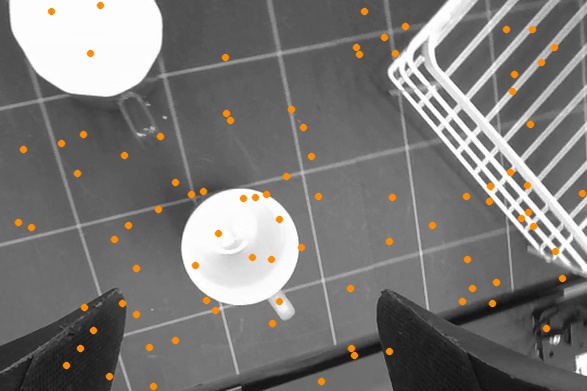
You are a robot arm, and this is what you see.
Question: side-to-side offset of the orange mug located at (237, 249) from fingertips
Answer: 16 mm to the left

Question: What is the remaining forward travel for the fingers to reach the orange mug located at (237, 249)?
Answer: about 166 mm

